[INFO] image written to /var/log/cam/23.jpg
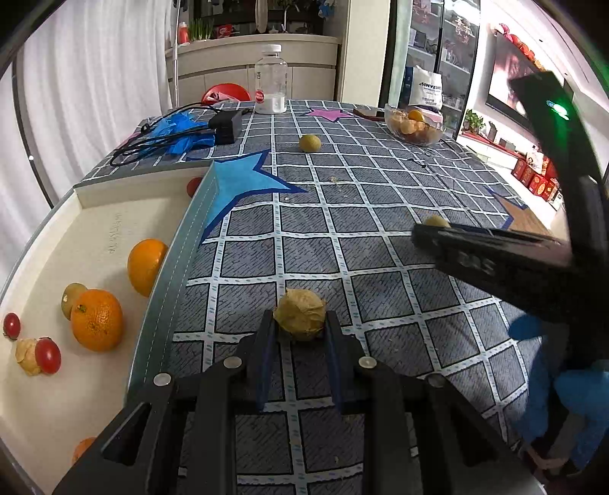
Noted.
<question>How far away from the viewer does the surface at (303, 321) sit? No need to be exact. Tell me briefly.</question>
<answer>Close to 11 cm.</answer>
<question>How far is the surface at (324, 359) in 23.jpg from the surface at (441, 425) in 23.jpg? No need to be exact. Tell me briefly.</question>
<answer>roughly 8 cm</answer>
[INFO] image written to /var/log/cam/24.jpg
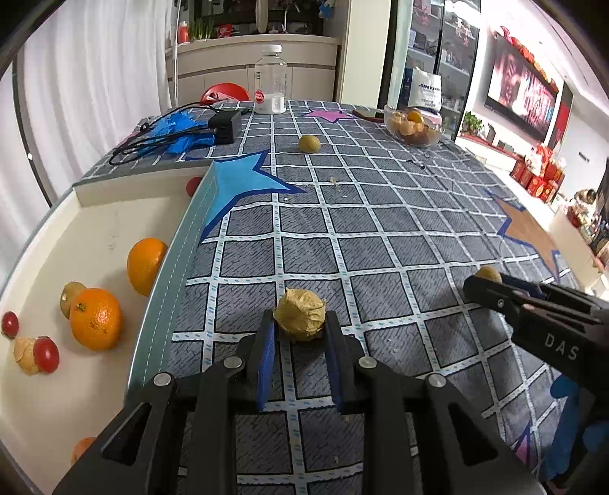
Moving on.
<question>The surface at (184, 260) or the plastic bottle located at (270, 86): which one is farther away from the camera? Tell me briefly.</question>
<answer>My answer is the plastic bottle located at (270, 86).</answer>
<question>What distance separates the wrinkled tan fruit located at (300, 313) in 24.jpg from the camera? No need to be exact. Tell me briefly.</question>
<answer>Roughly 11 cm from the viewpoint.</answer>
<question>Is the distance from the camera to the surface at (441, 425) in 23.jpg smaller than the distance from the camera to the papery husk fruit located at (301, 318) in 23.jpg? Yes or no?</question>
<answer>yes</answer>
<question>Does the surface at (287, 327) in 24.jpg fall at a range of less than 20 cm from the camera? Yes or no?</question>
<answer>yes</answer>
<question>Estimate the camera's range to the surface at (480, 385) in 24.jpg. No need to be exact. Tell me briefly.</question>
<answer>I'd estimate 10 cm.</answer>
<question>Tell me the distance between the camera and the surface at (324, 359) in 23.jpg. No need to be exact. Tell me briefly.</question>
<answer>That's 12 cm.</answer>
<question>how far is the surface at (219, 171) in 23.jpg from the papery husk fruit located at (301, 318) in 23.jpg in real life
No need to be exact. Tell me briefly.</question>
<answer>Roughly 20 cm in a straight line.</answer>
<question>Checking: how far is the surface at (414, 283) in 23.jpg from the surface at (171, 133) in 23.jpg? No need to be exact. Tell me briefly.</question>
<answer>My estimate is 38 cm.</answer>
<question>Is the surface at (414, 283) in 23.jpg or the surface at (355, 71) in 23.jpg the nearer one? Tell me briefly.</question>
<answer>Going with the surface at (414, 283) in 23.jpg.</answer>
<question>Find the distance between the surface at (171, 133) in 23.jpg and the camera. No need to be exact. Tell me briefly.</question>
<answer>Around 29 cm.</answer>
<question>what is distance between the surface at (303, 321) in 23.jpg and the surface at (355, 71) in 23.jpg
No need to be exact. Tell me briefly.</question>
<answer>Around 158 cm.</answer>
